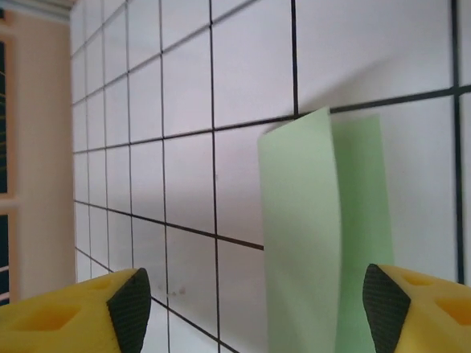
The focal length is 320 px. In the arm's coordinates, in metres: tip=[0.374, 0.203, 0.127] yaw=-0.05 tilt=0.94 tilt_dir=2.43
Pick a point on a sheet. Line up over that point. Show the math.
Sheet: at (302, 236)
Going straight down, the gripper lands at: (412, 236)
Gap right in the image: about -0.075 m
Gap up in the image: about -0.007 m
Image right, in the arm's axes = (cos(yaw), sin(yaw)) = (cos(-0.05), sin(-0.05)) = (0.999, -0.050)
Image up, in the arm's axes = (-sin(yaw), cos(yaw)) = (0.050, 0.999)
Move = gap right * image right + gap up * image up = -0.075 * (0.999, -0.050) + (-0.007) * (0.050, 0.999) = (-0.075, -0.003) m
New position = tip + move = (0.374, 0.203) + (-0.075, -0.003) = (0.299, 0.200) m
Length of the move = sqrt((-0.075)^2 + (-0.003)^2) = 0.075 m
Lined up before the move (within 0.02 m)? 0.075 >= 0.02, so no
